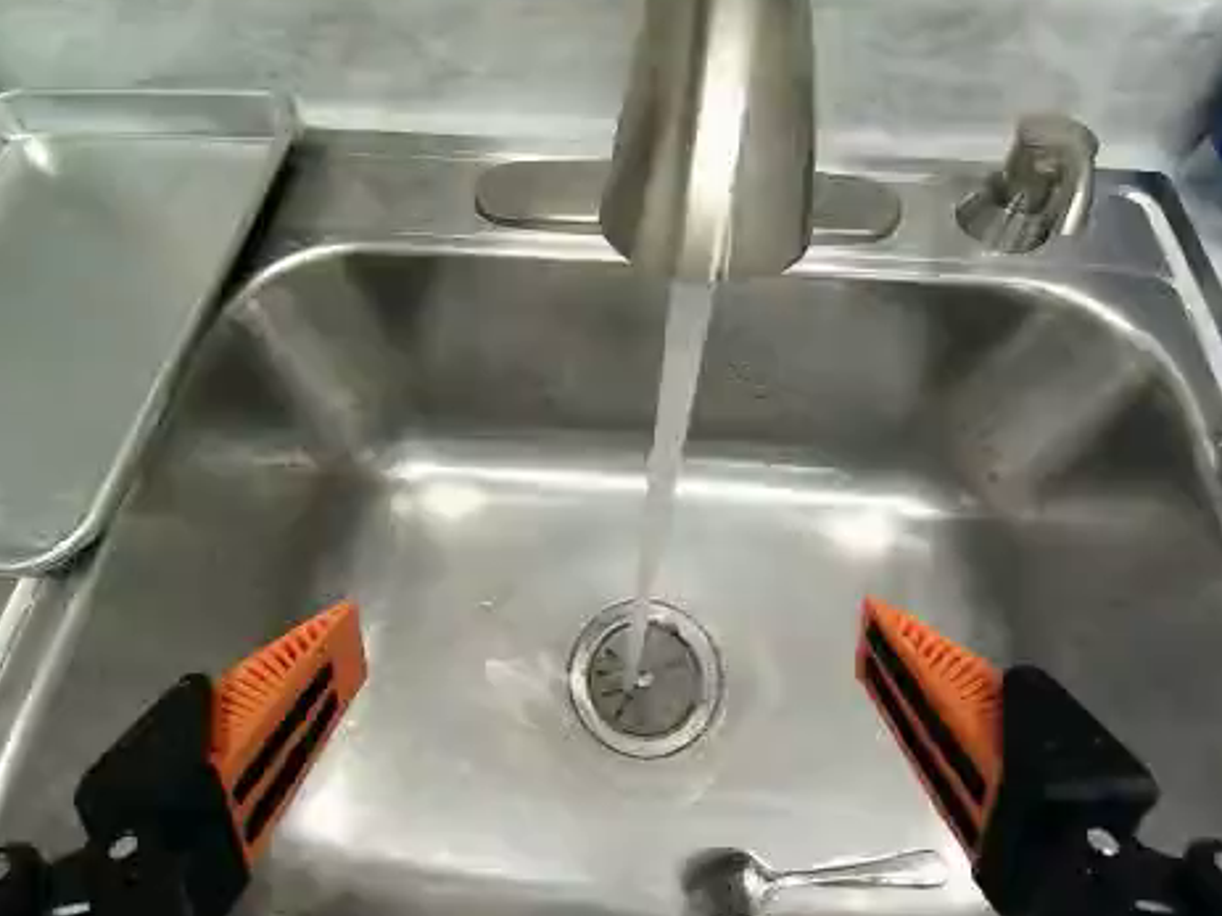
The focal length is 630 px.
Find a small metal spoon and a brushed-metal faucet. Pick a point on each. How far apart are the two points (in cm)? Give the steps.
Small metal spoon: at (729, 883), depth ≈ 41.8 cm
Brushed-metal faucet: at (713, 167), depth ≈ 14.0 cm
Difference in the image plane ≈ 34.6 cm
Depth difference = 41.8 - 14.0 = 27.8 cm
Distance = √(difference in the image plane² + depth difference²) = √(34.6² + 27.8²) = 44.4 cm
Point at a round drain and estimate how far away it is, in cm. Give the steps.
Position in the image: (647, 721)
Opposite edges: (571, 679), (721, 679)
Size in the image = 721 - 571 = 150 px
Actual size ≈ 11.4 cm
Depth = focal length · actual size / size in the image = 630 · 11.4 / 150 = 47.9 cm
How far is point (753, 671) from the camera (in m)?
0.478
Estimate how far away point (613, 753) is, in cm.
45.9
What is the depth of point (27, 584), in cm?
29.1
